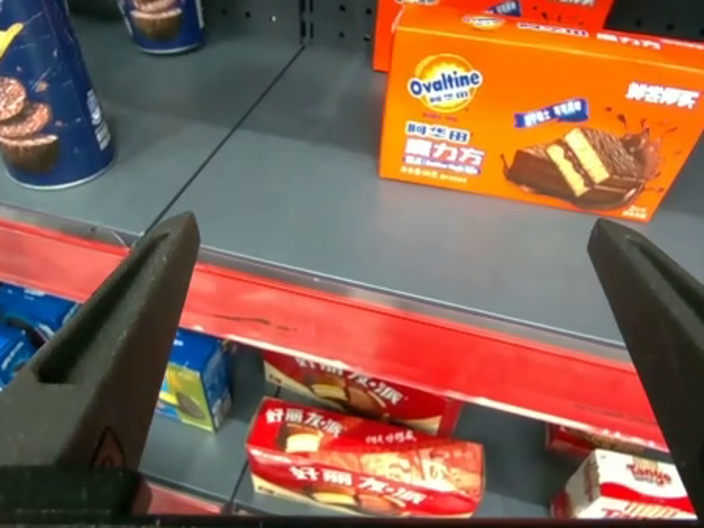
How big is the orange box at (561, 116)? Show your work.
Actual size ≈ 16.4 cm
Edges: (388, 93), (699, 135)
Size in pixels = √((699 − 388)² + (135 − 93)²) = 314 px
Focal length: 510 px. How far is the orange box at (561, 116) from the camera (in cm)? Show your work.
Depth = focal length × actual size ÷ size in pixels = 510 × 16.4 ÷ 314 = 26.6 cm
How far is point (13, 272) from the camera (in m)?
0.31
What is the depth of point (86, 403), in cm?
7.1
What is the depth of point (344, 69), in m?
0.44
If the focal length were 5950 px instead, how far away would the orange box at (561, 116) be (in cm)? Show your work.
Depth = focal length × actual size ÷ size in pixels = 5950 × 16.4 ÷ 314 = 310.8 cm
